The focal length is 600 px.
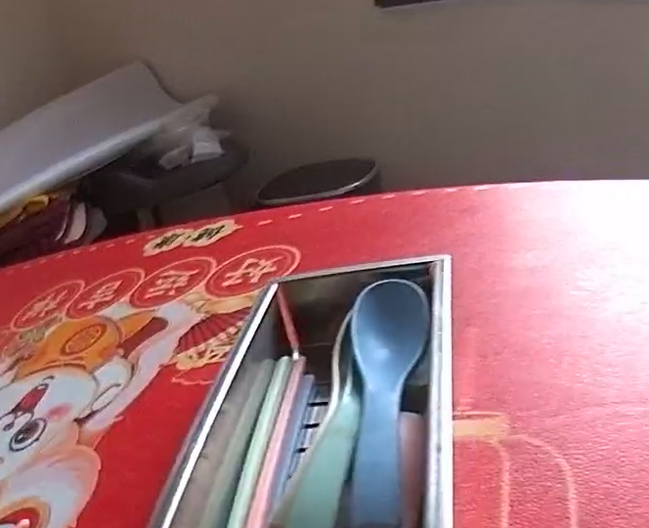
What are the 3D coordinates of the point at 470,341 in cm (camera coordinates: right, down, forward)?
(7.3, 3.9, 29.7)

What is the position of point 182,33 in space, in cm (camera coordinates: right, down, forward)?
(-32.9, -52.7, 126.9)

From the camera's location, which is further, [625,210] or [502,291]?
[625,210]

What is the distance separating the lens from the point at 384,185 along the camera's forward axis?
1285 mm

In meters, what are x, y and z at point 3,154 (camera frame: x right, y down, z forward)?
(-0.618, -0.247, 1.043)

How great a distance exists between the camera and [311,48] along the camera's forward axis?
1.215 m

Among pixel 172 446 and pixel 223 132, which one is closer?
pixel 172 446

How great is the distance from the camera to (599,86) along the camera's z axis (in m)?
1.082

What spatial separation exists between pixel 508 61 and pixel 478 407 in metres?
1.027

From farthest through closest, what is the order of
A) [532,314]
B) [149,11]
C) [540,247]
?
[149,11], [540,247], [532,314]

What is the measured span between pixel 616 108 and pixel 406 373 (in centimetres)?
106.4

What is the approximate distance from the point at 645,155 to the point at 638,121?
7.5cm

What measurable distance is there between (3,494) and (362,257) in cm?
27.8

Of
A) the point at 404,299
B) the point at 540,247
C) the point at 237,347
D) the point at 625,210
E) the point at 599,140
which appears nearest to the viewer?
the point at 237,347

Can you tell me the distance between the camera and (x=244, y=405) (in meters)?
0.250

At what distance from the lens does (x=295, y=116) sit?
1279 mm

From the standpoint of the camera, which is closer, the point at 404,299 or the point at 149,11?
the point at 404,299

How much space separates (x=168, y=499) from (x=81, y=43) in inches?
55.87

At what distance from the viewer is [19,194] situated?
2.888ft

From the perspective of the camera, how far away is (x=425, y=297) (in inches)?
11.20

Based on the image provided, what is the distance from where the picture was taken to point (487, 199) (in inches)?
19.11

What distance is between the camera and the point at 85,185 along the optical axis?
1061 millimetres

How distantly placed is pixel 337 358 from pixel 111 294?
28.9 cm
